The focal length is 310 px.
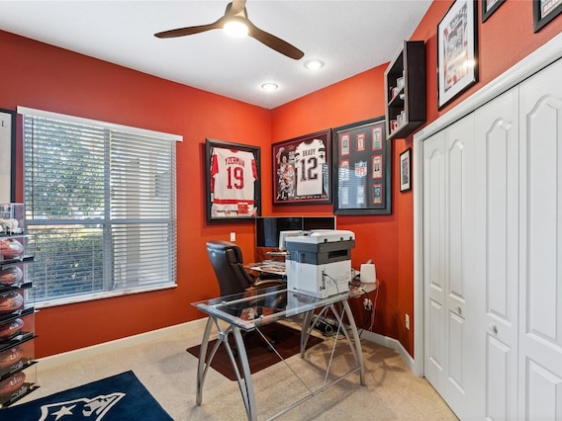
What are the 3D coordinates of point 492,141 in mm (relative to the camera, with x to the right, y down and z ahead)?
(1122, -365, 1654)

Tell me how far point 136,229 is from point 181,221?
509 mm

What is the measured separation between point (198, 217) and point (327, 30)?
8.12 ft

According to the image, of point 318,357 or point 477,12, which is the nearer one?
point 477,12

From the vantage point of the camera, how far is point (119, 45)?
9.56 feet

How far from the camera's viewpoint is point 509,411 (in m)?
1.55

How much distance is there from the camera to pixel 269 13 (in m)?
2.46

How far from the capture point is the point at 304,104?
13.6 feet

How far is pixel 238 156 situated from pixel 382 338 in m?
2.81

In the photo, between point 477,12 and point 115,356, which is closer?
point 477,12

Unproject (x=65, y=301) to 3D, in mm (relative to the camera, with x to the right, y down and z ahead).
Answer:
(-1995, 849, 2918)

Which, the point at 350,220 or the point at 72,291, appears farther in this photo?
the point at 350,220

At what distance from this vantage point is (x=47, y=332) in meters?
2.83

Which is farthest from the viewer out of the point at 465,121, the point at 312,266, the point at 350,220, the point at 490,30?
the point at 350,220

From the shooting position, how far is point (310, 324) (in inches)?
128

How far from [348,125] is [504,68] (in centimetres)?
216

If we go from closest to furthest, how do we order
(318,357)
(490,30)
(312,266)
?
(490,30), (312,266), (318,357)

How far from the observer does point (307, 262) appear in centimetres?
238

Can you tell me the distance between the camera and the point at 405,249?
285 cm

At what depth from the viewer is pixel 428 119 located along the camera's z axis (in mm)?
2340

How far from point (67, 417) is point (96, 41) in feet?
9.92

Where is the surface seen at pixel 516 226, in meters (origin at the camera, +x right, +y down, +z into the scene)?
(1.12, 0.08, 1.47)

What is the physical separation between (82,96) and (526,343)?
12.6 feet
